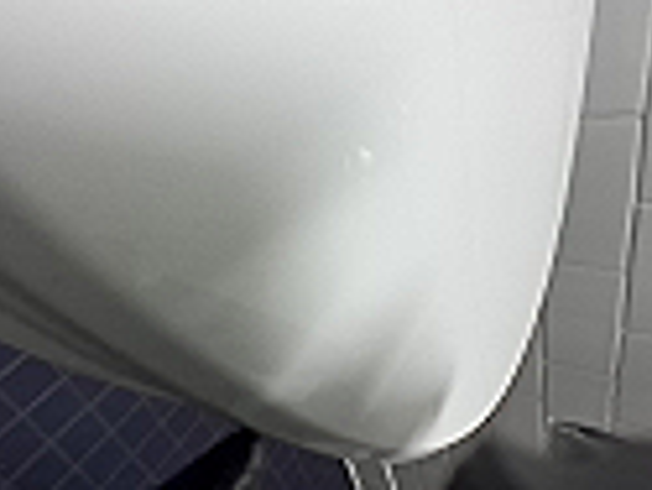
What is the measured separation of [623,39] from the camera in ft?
1.121

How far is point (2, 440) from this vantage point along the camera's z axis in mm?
467

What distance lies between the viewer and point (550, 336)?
1.761 ft

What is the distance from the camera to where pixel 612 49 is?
0.348m

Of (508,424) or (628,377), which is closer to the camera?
(628,377)

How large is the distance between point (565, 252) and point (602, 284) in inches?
1.82

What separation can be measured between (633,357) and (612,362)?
0.079 ft

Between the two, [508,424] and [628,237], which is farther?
[508,424]

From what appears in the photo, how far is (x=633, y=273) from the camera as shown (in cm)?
43.6

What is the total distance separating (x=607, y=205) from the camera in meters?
0.415

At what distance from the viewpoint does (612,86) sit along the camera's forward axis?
362mm

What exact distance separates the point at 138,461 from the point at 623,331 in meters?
0.597

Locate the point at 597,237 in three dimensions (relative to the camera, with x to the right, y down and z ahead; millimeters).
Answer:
(254, -7, 437)

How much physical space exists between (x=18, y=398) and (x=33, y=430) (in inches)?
1.62

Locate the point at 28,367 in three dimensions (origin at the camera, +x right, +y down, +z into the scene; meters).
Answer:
(-0.310, 0.128, 0.483)

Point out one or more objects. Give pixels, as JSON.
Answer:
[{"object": "toilet", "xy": [247, 195]}]

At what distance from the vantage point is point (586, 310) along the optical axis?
48.8cm

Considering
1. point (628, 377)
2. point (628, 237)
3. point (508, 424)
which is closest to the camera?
point (628, 237)
